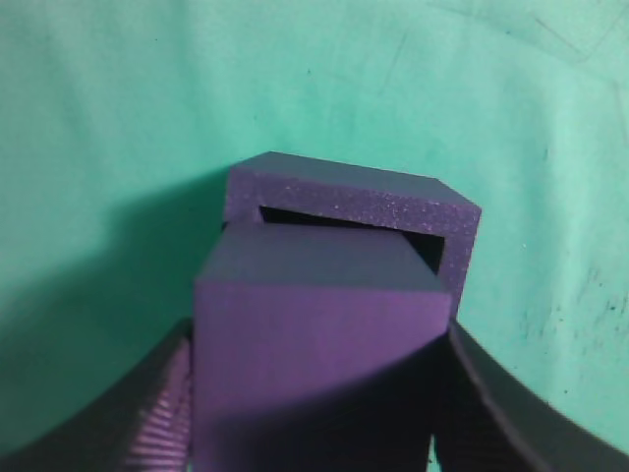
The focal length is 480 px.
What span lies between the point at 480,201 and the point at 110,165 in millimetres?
183

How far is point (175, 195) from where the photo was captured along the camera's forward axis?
24.3cm

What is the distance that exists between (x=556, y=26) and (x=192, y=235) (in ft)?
0.649

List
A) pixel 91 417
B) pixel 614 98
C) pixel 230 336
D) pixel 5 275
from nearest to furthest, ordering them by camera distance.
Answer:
pixel 91 417, pixel 230 336, pixel 614 98, pixel 5 275

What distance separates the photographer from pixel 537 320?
241 millimetres

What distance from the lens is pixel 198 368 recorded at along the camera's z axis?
0.103 m

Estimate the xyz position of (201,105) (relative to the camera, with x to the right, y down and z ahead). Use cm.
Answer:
(-5.6, -5.5, 23.5)

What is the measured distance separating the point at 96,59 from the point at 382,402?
8.34 inches

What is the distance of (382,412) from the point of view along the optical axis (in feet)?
0.356

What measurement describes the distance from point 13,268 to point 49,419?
86mm

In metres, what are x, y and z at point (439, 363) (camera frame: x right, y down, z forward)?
(0.027, 0.032, 0.105)

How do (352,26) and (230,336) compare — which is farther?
(352,26)

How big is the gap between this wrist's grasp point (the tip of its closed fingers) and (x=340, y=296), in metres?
0.022

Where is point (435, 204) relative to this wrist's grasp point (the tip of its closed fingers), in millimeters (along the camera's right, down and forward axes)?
(39, -30, 31)

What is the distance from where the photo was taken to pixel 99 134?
24.1 centimetres

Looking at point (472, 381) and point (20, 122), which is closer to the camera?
point (472, 381)

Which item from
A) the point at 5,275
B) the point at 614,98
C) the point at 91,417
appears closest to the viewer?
the point at 91,417

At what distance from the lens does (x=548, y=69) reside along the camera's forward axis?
22.2 centimetres

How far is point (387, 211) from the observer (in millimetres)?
153

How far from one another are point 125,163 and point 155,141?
20mm

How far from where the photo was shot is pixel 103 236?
249mm

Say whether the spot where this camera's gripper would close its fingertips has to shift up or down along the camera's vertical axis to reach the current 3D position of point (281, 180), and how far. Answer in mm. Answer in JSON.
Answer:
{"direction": "up", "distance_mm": 37}

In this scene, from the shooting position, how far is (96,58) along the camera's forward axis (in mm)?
235

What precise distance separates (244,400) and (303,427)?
0.049ft

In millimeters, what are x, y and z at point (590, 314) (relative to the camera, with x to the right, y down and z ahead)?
(134, 47, 238)

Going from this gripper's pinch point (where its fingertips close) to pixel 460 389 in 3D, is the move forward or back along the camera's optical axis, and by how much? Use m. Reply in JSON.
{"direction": "back", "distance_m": 0.027}

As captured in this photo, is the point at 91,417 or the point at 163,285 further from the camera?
the point at 163,285
